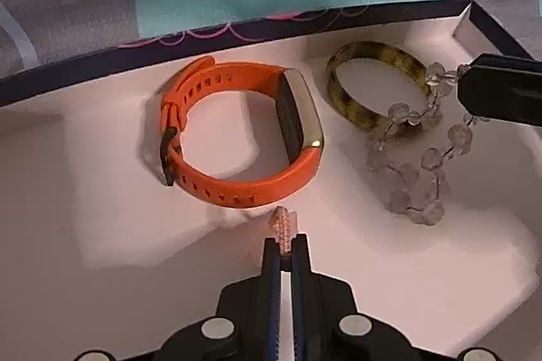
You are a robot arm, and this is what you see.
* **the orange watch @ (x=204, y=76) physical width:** 0.061 m.
